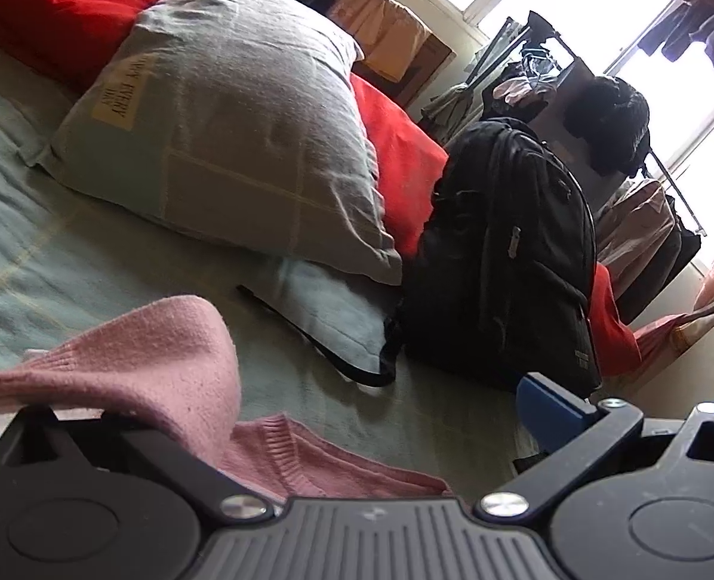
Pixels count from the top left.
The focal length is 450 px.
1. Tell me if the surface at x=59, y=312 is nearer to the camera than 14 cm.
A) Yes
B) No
B)
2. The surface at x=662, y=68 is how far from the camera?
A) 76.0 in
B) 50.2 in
A)
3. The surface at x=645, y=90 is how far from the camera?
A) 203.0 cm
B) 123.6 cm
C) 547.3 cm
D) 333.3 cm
A)
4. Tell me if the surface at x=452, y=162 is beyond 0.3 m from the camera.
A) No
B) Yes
B)
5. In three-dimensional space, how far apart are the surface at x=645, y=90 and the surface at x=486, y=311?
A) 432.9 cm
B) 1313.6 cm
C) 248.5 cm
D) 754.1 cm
C)
